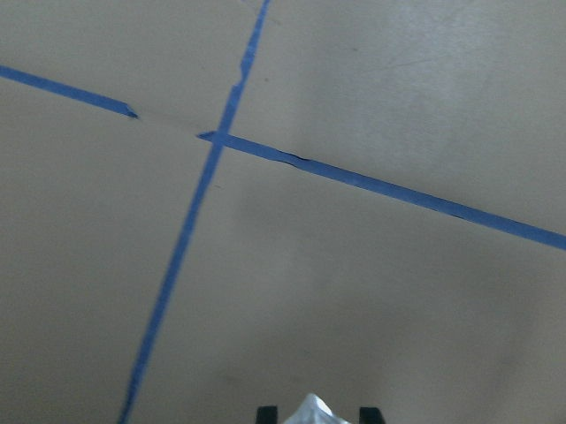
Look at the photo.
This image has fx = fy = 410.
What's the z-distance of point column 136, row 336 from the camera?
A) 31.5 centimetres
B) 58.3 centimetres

A

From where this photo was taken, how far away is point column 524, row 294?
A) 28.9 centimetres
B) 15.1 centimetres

A

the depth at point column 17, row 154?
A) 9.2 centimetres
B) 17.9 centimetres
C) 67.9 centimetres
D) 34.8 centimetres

D

